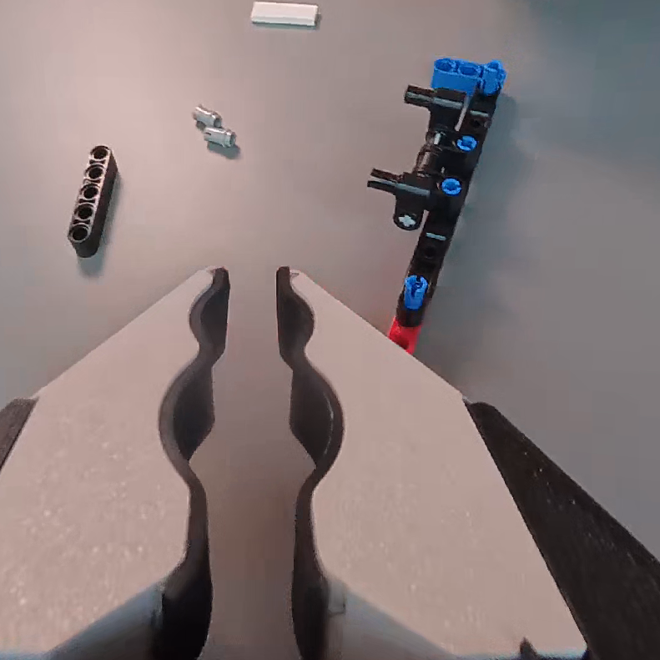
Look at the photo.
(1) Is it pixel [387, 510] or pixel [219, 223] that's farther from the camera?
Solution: pixel [219, 223]
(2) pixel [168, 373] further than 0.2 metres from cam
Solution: No
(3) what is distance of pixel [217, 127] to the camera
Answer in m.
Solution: 0.223
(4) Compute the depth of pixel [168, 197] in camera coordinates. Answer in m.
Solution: 0.211
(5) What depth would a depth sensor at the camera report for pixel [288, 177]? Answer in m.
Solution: 0.216
